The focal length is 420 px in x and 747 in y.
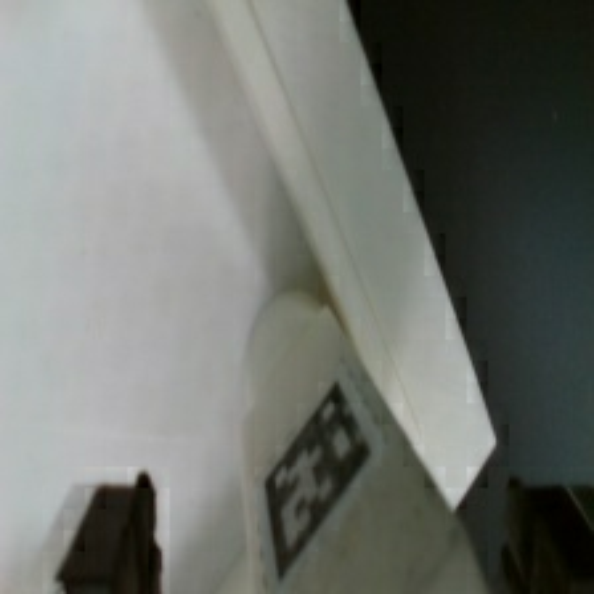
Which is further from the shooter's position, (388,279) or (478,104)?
(478,104)

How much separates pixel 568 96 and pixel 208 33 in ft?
0.444

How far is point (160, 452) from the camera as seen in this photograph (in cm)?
14.1

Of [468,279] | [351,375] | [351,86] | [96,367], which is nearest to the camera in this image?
[351,375]

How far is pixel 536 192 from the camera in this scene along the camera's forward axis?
16.3cm

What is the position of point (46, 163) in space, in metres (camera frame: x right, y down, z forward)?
(-0.074, -0.021, 0.122)

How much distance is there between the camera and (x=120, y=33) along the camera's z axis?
122 millimetres

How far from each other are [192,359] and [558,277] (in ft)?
0.474

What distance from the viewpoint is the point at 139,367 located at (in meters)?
0.136

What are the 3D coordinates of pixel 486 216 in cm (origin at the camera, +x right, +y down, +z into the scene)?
(7.0, -1.6, 15.9)

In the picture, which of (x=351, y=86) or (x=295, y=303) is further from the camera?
(x=295, y=303)

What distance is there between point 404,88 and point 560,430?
4.34 inches

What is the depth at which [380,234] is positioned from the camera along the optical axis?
0.119 m

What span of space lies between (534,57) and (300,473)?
13.2 cm

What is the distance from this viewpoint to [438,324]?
127 mm

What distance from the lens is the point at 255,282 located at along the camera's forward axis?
5.53 inches

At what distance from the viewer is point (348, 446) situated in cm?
7.9

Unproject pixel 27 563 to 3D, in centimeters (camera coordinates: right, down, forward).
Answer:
(-8.9, 5.0, 13.6)

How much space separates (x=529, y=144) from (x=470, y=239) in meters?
0.030

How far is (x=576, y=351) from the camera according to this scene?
177 millimetres

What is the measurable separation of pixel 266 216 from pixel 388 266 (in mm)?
42

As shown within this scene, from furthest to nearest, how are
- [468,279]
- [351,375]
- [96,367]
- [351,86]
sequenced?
[468,279] → [96,367] → [351,86] → [351,375]

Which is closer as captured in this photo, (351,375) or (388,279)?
(351,375)
